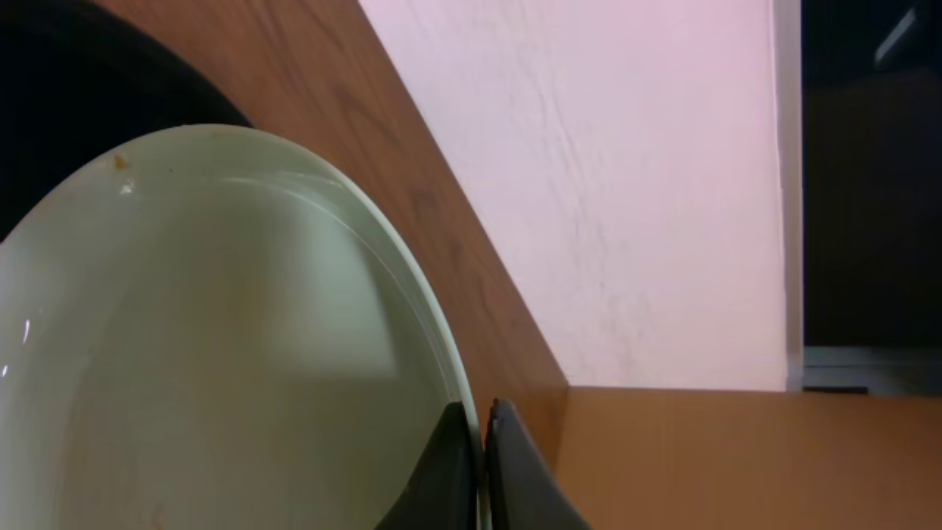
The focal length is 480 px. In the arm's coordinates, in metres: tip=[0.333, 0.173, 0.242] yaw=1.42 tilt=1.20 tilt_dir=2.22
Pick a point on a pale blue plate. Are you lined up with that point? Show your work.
Pale blue plate: at (221, 340)
Spot straight below the gripper: (193, 426)
Gap right in the image ~ -0.001 m
Gap up in the image ~ 0.024 m
Image right, in the arm's axes = (cos(yaw), sin(yaw)) = (cos(1.42), sin(1.42)) = (0.150, 0.989)
Image up, in the arm's axes = (-sin(yaw), cos(yaw)) = (-0.989, 0.150)
Move = gap right * image right + gap up * image up = -0.001 * (0.150, 0.989) + 0.024 * (-0.989, 0.150) = (-0.024, 0.003) m
New position = tip + move = (0.333, 0.173) + (-0.024, 0.003) = (0.309, 0.176) m
Distance to move = sqrt((-0.024)**2 + 0.003**2) = 0.024 m
Lined up (within 0.02 m)? 0.024 >= 0.02, so no
